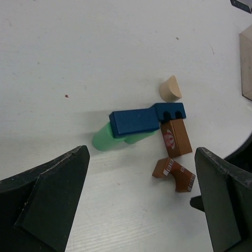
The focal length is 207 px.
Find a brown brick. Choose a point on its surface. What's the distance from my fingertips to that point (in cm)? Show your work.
Where the fingertips would meet: pixel (140, 151), depth ≈ 14.9 cm
Brown brick: pixel (175, 137), depth ≈ 33.5 cm
Ahead = object depth - fingertip depth = 33.5 - 14.9 = 18.6 cm
Right of the fingertips ≈ 5.0 cm
Down from the fingertips ≈ -0.1 cm
Total distance = sqrt(ahead^2 + right^2 + down^2) = sqrt(18.6^2 + 5.0^2 + (-0.1)^2) = 19.3 cm
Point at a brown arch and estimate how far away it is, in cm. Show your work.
Position in the image: (174, 174)
Edge pixels: (156, 163), (192, 187)
Span in the image = sqrt((192 - 156)^2 + (187 - 163)^2) = 43 px
Physical span ≈ 6.7 cm
Depth = focal length * physical span / span in the image = 207 * 6.7 / 43 = 32.3 cm
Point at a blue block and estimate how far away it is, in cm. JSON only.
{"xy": [134, 121], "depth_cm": 25.0}
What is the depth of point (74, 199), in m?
0.124
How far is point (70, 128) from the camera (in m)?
0.283
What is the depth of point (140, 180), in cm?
31.4
